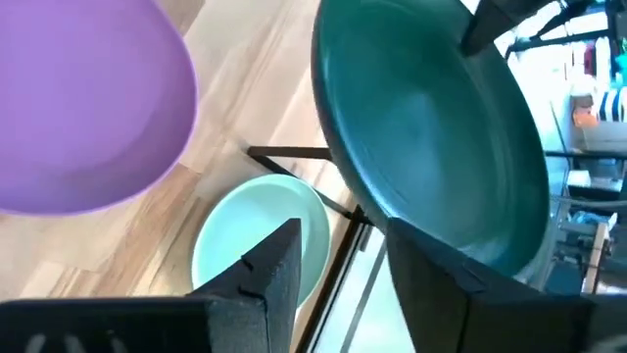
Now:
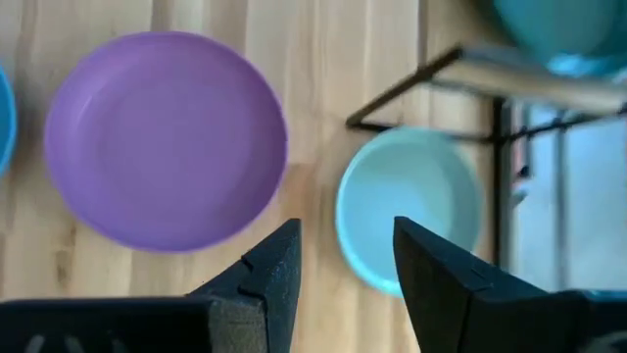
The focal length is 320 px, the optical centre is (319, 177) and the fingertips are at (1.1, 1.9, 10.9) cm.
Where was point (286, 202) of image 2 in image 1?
[155, 198]
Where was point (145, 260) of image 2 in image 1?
out of view
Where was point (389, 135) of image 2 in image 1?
[280, 178]
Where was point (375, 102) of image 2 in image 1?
[279, 148]
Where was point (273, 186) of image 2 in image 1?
[152, 179]
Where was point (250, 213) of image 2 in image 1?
[112, 195]
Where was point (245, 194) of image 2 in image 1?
[115, 173]
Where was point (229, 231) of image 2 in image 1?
[81, 207]
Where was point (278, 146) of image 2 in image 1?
[176, 141]
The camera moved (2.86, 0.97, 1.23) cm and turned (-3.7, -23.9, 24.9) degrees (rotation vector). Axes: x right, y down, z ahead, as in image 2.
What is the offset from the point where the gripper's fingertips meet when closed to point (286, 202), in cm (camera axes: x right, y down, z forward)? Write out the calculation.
Match in image 1: (155, 198)
Lens distortion: small
Corrected for the turn = (155, 198) rotated by (3.7, 23.9, -24.9) degrees = (314, 209)
Disparity in x = 314 - 286 = 28 px
Pixels from centre = 314 - 319 = -5 px
Depth = (focal length × move right - pixels from centre × move ahead) / disparity = (320 × 2.86 - (-5) × 1.23) / 28 = (915.2 - (-6.15)) / 28 = 921.35 / 28 = 32.9 cm
Right of the camera = (x - centre x) × depth / focal length = (286 - 319) × 32.9 / 320 = -3.4 cm
Down from the camera = (y - centre y) × depth / focal length = (202 - 177) × 32.9 / 320 = 2.6 cm
From the fingertips = (right, down, depth) - fingertips = (-3.4, 2.6, 32.9) - (1.1, 1.9, 10.9) = (-4.5, 0.7, 22.0) cm
Would the fingertips close on that exact spot? no
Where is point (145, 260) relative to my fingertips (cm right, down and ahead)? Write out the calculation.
Match in image 1: out of view, so can't triangulate
Depth ≈ 28.9 cm
Right of the camera ≈ -15.9 cm
Down from the camera ≈ 7.6 cm
From the fingertips = (right, down, depth) - fingertips = (-15.9, 7.6, 28.9) - (1.1, 1.9, 10.9) = (-17.0, 5.7, 18.0) cm
Would the fingertips close on that exact spot? no
